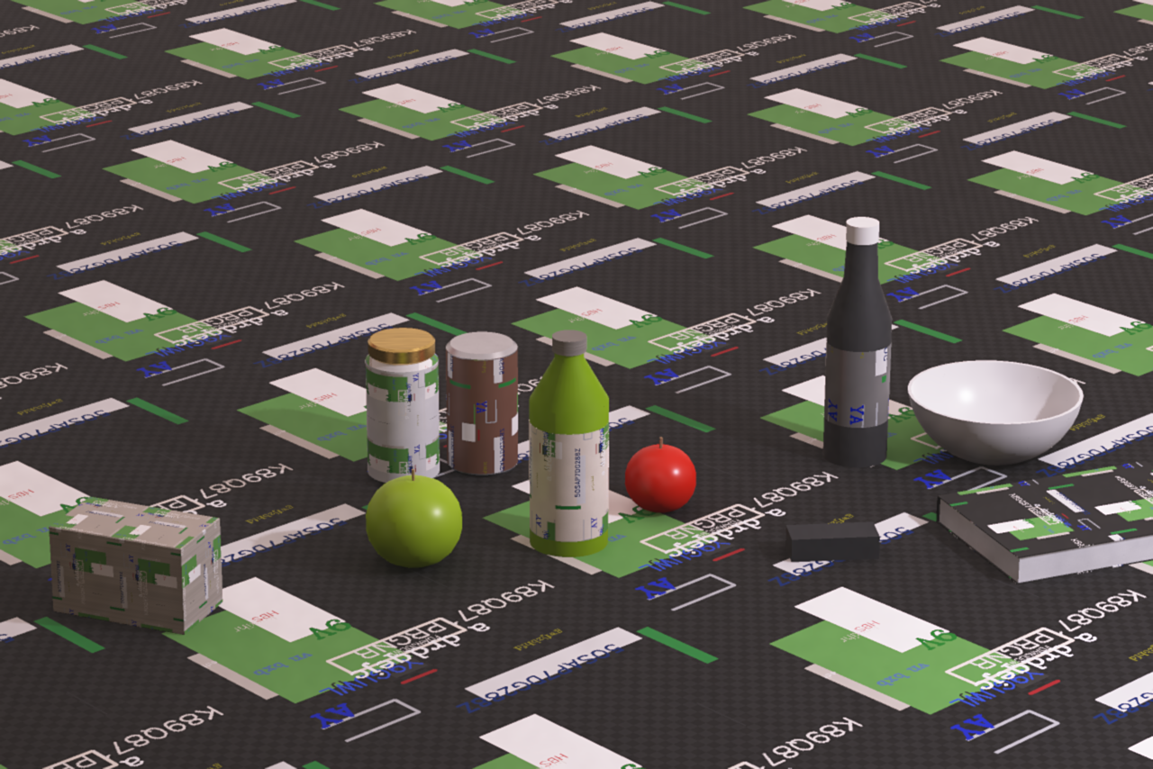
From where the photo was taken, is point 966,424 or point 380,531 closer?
point 380,531

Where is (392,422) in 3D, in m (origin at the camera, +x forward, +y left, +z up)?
(3.175, 0.168, -0.035)

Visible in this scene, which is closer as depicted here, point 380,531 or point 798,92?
point 380,531

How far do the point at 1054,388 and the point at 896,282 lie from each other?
44.9cm

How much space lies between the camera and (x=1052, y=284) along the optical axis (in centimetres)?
373.0

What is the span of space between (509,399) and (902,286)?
667 millimetres

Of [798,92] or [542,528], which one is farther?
[798,92]

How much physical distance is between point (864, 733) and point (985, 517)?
394 mm

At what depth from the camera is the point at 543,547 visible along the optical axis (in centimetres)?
306.3

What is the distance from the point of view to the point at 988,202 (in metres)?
3.991

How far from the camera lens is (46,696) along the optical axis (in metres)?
2.800

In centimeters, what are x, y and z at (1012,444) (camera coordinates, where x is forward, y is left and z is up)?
(320.9, -40.1, -5.5)

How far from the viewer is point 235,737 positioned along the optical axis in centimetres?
273.4

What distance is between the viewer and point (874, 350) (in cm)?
321.2

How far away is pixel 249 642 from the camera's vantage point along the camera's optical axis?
289.5 cm

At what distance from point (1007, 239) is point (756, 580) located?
3.178ft

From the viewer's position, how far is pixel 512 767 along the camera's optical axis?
268.7 cm
